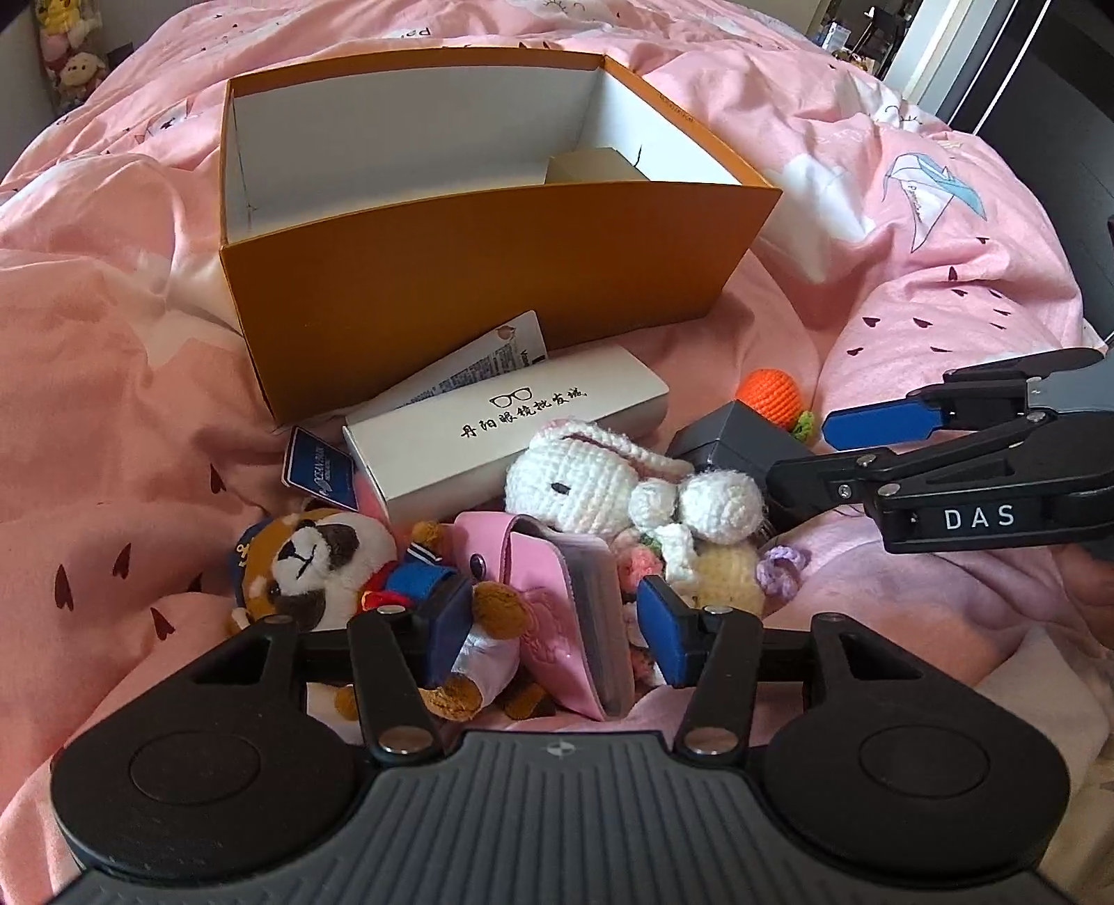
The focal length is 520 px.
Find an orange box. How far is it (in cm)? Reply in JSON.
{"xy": [392, 218], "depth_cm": 17.5}
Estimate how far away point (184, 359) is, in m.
0.23
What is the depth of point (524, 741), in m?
0.06
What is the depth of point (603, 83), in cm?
35.0
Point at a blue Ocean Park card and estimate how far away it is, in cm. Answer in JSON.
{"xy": [319, 469], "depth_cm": 21.8}
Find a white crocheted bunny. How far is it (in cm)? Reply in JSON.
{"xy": [582, 479], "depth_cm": 19.5}
